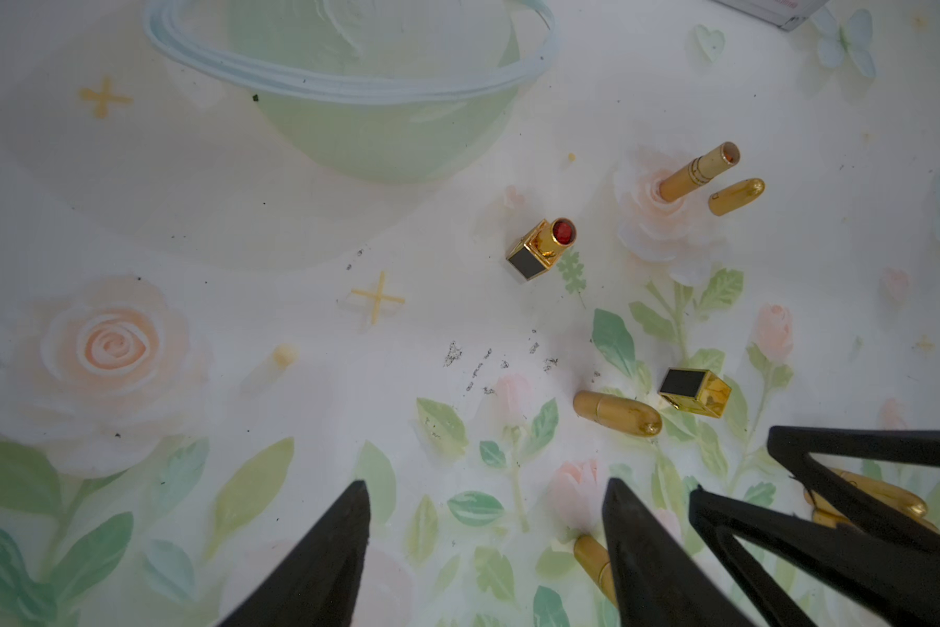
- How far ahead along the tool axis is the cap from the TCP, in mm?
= 126
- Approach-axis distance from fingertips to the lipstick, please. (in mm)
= 142
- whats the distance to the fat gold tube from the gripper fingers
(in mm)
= 132
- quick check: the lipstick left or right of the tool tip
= right
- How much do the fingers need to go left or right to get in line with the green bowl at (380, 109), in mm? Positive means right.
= -76
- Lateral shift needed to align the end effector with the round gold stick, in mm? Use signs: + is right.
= 153
